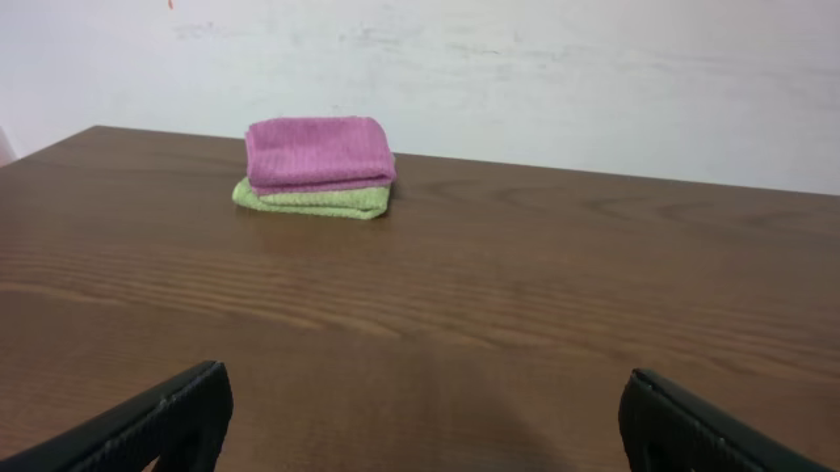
The cloth at (313, 155): still ahead of the fingertips after they advance 0.25 meters in the direction they face? Answer yes or no.

Yes

The cloth at (313, 155), left of the hand or right of it?

Looks like left.

